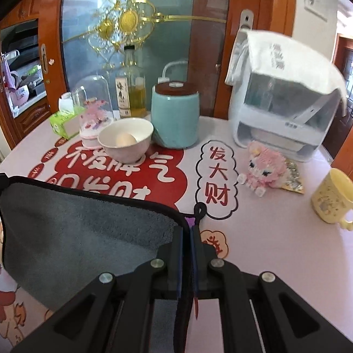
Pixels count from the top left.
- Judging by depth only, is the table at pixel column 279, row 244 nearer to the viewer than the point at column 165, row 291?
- Nope
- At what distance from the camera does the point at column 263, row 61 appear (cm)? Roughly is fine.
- 22 cm
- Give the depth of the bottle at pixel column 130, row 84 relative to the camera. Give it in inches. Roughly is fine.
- 16 in
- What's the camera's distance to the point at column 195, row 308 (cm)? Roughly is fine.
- 15 cm
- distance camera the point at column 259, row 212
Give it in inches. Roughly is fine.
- 10 in
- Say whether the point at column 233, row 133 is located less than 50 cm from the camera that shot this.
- Yep
